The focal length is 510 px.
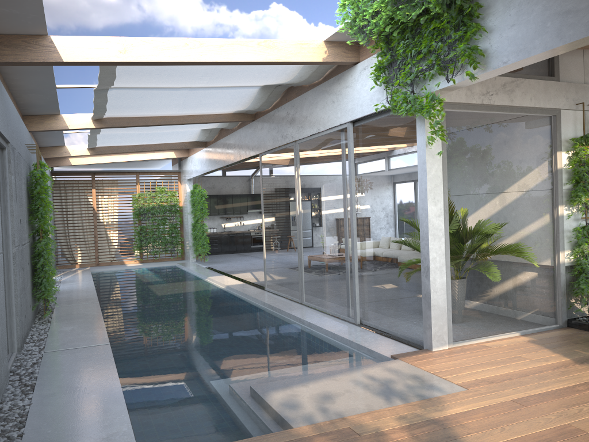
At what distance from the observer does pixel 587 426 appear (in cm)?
348

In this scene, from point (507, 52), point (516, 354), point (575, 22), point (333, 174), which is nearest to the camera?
point (575, 22)

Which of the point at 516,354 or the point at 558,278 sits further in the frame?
the point at 558,278

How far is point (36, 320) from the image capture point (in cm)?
795

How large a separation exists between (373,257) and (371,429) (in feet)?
10.6

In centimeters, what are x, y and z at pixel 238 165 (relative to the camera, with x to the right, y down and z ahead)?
(-203, -201, 1844)

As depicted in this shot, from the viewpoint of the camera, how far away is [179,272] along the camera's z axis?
14.5 metres

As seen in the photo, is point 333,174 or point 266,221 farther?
point 266,221

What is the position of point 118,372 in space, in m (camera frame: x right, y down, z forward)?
(-1.86, 1.60, 5.41)

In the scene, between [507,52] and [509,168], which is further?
[509,168]

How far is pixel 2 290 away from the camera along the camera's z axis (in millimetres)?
4838

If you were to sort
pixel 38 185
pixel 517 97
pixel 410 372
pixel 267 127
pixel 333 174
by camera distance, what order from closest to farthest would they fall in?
pixel 410 372
pixel 517 97
pixel 333 174
pixel 38 185
pixel 267 127

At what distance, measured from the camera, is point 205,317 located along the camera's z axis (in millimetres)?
8049

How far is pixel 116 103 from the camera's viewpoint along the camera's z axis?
8.13m

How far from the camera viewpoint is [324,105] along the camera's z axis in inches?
294

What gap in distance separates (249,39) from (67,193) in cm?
1253

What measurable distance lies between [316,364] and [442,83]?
316 centimetres

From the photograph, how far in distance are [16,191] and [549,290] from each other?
6.65 meters

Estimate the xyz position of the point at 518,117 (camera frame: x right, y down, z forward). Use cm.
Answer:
(261, -121, 595)

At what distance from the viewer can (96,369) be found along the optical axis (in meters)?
5.28

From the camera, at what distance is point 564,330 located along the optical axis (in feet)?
20.0

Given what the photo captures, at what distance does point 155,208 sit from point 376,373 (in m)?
13.7

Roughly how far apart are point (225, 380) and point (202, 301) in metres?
4.70
